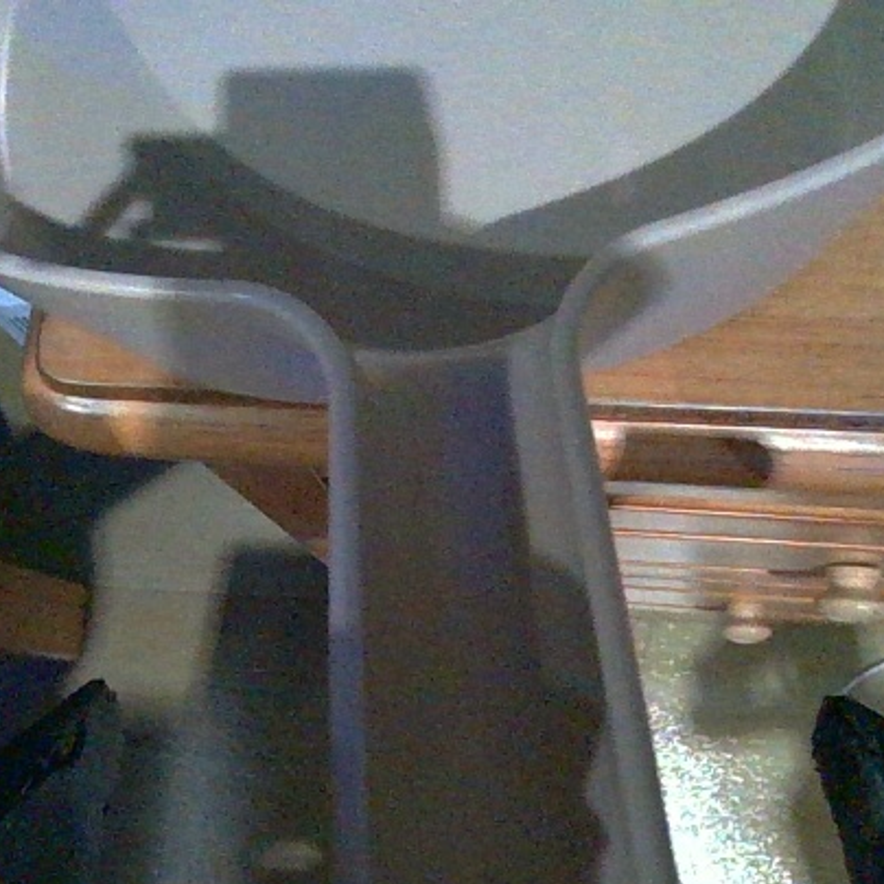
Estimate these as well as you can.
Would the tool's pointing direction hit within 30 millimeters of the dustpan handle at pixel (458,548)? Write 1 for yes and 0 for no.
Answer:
1
